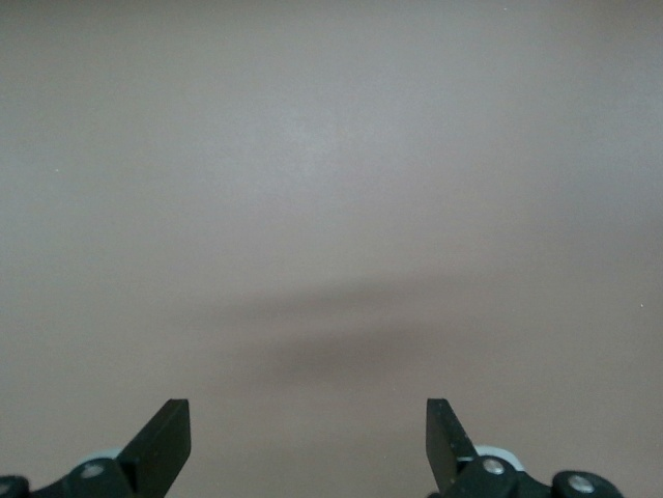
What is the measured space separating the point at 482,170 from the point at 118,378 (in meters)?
0.590

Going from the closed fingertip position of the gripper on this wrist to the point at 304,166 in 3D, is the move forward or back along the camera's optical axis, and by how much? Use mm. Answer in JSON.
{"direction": "forward", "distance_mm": 378}

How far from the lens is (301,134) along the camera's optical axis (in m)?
0.537

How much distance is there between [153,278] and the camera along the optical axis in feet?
1.823

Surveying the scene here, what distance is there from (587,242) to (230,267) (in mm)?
504

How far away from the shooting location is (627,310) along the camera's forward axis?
22.77 inches

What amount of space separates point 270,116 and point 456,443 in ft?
1.621

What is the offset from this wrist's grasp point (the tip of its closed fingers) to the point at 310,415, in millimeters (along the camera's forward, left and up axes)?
(421, 25, -174)

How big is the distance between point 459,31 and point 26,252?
65.6 centimetres

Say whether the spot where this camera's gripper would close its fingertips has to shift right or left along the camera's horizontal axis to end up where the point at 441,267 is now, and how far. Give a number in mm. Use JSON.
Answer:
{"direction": "right", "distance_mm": 161}

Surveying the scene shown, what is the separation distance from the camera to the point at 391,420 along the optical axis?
58.9cm

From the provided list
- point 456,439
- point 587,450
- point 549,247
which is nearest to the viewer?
point 456,439

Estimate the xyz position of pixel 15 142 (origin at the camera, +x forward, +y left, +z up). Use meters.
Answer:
(0.528, 0.424, 0.147)

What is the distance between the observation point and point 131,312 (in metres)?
0.561

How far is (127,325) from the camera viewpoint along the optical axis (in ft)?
1.846

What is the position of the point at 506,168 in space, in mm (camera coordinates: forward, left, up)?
(549, -235, 117)

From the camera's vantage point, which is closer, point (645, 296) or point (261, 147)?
point (261, 147)

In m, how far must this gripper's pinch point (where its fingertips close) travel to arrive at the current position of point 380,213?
0.412

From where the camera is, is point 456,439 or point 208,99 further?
point 208,99

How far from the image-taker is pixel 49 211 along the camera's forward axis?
0.540 m

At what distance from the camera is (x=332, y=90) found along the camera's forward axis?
0.530 m

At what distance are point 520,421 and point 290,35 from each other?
24.99 inches

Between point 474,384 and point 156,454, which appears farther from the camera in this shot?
point 474,384

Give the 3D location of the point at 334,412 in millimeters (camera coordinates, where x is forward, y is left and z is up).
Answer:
(585, 1, -232)

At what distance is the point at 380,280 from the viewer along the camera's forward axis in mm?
564

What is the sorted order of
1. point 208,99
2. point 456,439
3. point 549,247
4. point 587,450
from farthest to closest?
point 587,450
point 549,247
point 208,99
point 456,439

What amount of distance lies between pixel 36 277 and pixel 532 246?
694 millimetres
